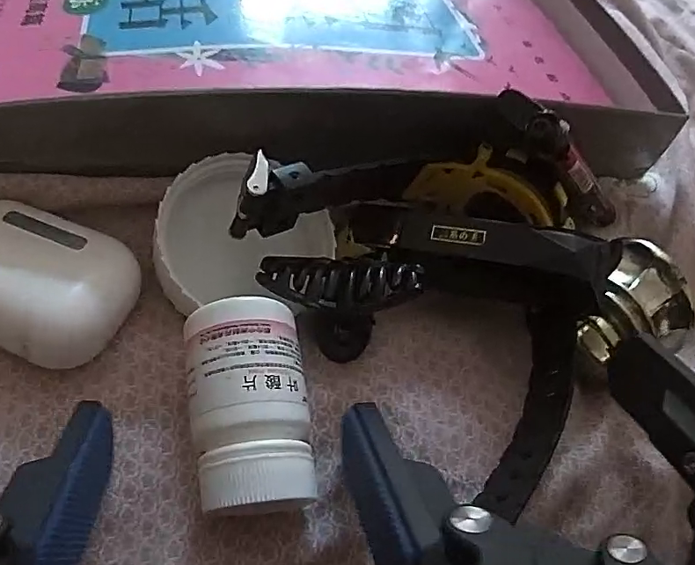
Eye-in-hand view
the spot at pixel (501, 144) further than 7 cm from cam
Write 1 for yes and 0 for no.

1

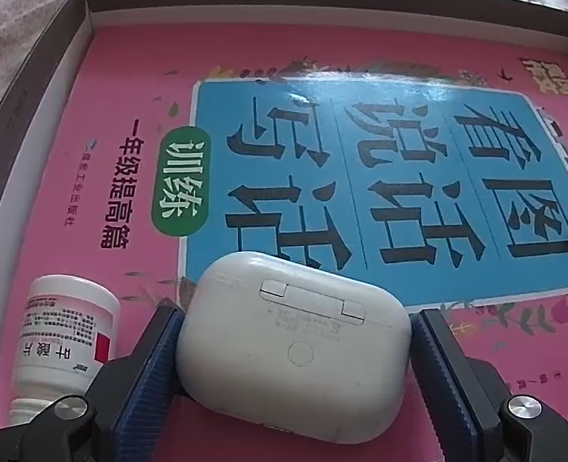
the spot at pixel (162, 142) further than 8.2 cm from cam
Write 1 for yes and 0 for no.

1

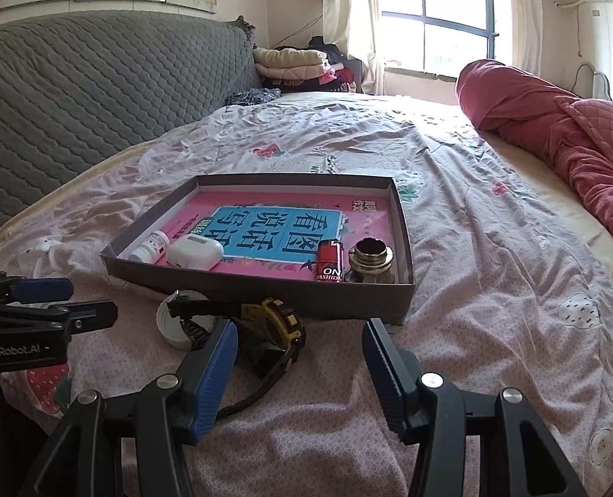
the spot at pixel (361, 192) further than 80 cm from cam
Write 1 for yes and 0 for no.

0

